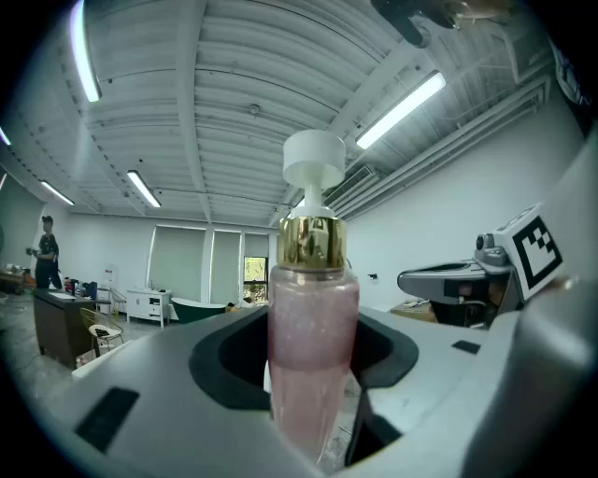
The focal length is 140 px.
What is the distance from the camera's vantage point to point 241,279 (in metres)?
3.53

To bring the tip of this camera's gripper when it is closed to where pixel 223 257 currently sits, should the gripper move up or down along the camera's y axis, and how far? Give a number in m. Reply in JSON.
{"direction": "down", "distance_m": 0.478}

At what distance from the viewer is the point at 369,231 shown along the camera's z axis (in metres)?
2.79

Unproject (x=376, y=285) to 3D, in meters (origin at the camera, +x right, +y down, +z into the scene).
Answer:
(1.485, 0.951, 2.546)

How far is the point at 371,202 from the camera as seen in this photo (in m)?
2.69

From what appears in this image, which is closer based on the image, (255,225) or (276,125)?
(276,125)

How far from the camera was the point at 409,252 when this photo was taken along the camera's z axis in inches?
79.58

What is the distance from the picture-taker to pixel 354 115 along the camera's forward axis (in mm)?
1229

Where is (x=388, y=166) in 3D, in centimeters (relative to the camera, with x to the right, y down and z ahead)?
(150.9, -124.3, 208.0)

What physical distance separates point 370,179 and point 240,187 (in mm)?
2365

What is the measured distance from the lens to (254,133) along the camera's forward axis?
1.48 m

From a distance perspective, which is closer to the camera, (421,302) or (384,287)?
(421,302)

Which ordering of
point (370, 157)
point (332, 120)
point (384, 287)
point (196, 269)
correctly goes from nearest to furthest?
point (332, 120)
point (370, 157)
point (384, 287)
point (196, 269)

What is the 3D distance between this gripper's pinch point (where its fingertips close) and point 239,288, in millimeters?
3931

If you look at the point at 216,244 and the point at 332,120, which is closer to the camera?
the point at 332,120

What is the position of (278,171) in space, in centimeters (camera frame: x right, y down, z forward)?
(-38.1, -111.9, 222.3)

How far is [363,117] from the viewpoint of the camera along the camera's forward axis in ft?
4.25

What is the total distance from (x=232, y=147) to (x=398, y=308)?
3036mm

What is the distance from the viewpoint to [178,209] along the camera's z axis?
9.508 ft

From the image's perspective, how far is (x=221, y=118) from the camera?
1201 millimetres

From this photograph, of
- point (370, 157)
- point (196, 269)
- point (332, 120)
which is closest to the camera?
point (332, 120)

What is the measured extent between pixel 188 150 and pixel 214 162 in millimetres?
531

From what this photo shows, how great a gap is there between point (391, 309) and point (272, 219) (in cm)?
316.6

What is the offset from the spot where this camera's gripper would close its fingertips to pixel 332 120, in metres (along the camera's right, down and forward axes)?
(0.358, -1.460, 1.277)

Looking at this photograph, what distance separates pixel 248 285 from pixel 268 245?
1.32 m

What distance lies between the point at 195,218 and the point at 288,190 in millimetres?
2586

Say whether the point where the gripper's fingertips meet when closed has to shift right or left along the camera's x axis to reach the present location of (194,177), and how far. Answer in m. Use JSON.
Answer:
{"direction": "left", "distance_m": 1.694}
